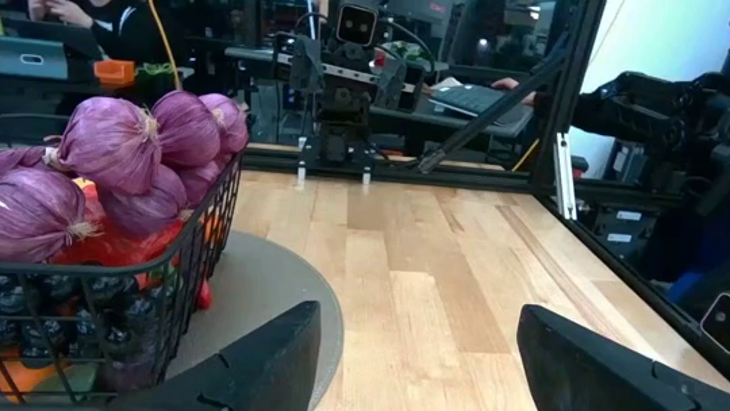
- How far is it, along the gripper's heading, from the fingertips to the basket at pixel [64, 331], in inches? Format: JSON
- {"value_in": 4.7}
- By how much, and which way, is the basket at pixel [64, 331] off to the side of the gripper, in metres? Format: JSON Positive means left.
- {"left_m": 0.192}
